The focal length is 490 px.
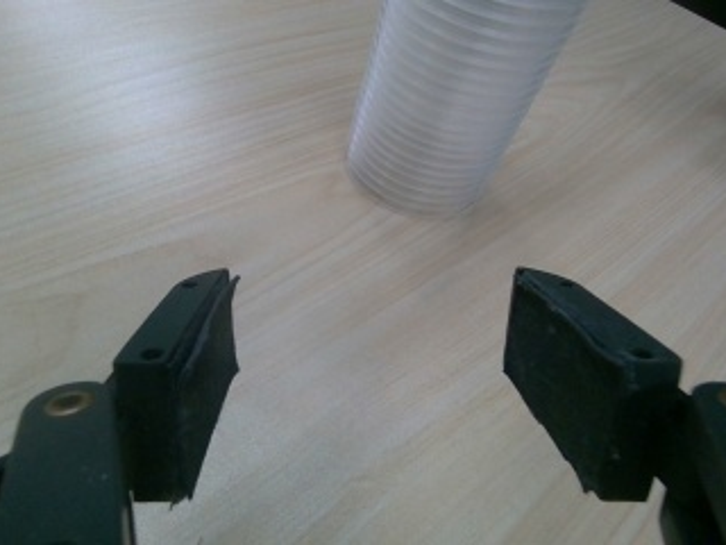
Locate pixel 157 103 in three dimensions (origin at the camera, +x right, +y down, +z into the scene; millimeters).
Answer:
(-102, -84, 237)

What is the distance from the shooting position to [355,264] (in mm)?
204

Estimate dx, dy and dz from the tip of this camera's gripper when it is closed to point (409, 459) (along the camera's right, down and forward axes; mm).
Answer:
(15, 53, 47)

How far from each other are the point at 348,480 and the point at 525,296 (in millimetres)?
89

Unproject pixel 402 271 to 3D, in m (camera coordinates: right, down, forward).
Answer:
(0.016, 0.000, 0.208)

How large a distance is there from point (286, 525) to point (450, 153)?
0.147m

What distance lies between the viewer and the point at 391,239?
218 millimetres

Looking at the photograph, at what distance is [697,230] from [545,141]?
3.56 inches

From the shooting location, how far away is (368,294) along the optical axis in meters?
0.197

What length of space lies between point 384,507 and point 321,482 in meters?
0.021

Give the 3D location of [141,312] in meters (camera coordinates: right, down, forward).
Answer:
(-0.079, 0.014, 0.169)

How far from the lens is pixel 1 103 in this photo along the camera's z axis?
0.214 m

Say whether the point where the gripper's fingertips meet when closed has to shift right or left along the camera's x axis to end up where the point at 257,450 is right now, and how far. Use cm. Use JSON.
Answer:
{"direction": "left", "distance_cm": 3.3}

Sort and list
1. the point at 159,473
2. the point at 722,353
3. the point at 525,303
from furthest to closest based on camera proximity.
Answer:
the point at 722,353, the point at 525,303, the point at 159,473

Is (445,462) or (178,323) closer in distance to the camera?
(178,323)

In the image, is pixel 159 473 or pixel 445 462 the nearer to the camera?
pixel 159 473

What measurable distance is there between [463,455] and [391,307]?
60 millimetres

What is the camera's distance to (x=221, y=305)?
9.1 centimetres

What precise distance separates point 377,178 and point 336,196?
20mm

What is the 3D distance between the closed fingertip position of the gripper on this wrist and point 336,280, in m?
0.084

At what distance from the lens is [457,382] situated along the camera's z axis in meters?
0.183

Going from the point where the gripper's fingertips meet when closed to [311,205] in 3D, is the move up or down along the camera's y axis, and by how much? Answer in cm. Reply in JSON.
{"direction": "up", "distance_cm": 3.7}

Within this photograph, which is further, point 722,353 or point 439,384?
point 722,353

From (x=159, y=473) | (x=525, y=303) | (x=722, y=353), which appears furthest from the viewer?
(x=722, y=353)

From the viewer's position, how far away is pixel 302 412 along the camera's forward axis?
0.531 feet

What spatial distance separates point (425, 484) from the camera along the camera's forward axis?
157 millimetres

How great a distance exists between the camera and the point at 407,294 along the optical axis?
0.201 meters
